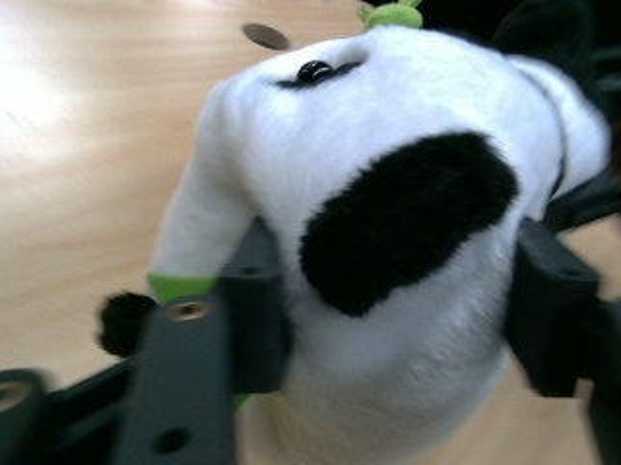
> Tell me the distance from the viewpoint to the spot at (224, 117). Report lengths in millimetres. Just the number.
108
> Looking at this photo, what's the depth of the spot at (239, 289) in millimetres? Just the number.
78
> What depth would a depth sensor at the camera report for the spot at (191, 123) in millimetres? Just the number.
299
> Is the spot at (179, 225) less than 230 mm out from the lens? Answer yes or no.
yes
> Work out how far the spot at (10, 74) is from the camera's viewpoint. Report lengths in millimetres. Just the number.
272
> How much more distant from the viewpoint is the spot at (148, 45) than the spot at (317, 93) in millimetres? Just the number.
233
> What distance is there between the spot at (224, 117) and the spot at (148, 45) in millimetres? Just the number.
285
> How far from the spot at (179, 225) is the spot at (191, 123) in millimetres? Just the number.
191
